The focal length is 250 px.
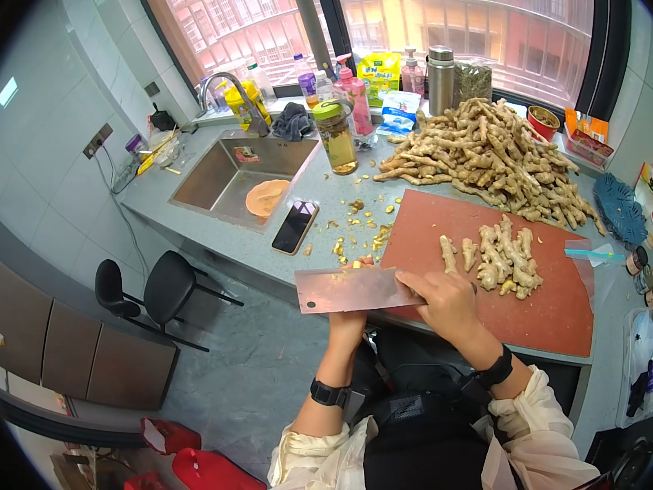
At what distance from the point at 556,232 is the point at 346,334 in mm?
538

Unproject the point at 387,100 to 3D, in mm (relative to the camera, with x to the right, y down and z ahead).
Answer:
(193, -467, 697)

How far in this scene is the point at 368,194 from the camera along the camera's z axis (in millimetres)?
619

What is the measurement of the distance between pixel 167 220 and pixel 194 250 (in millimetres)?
965

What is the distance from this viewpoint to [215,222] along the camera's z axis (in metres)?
0.73

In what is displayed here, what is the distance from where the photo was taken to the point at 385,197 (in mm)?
596

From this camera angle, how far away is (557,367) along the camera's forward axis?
33.3 centimetres

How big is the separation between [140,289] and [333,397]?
76.20 inches

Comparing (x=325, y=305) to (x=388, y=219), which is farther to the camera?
(x=388, y=219)

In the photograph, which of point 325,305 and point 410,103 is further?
point 410,103

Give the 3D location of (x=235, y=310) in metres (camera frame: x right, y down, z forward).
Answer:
(-0.574, 0.411, 1.462)

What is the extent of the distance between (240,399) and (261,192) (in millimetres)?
1130

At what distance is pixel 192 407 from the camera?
1209 millimetres

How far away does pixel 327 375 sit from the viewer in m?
0.35

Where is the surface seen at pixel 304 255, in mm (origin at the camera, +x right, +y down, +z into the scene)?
(-51, 25, 583)

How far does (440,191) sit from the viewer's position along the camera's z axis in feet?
1.87

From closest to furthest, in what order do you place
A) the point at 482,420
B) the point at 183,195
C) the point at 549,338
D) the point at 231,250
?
the point at 549,338 → the point at 482,420 → the point at 231,250 → the point at 183,195

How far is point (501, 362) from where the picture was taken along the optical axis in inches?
10.96

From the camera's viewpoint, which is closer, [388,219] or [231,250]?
[388,219]

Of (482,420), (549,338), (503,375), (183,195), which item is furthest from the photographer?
(183,195)

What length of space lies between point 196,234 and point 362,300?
641mm

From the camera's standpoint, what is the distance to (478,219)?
48.4cm

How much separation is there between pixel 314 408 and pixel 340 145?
0.57 meters
